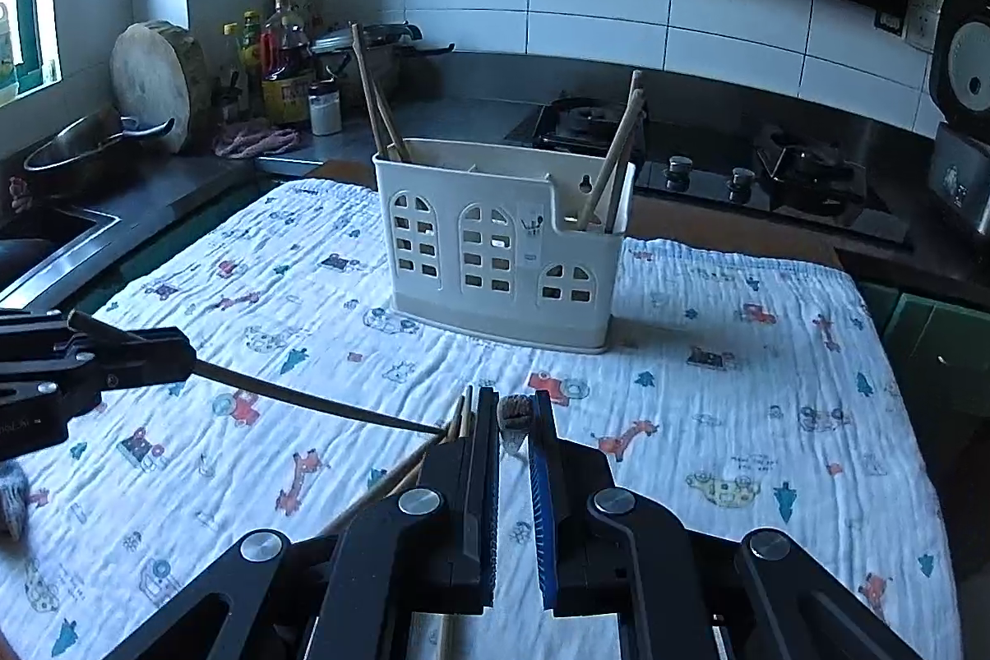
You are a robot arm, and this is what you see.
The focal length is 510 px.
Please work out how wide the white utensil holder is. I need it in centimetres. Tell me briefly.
Around 18.4 cm across.
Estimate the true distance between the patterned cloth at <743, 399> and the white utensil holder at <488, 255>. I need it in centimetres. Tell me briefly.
About 22.8 cm.
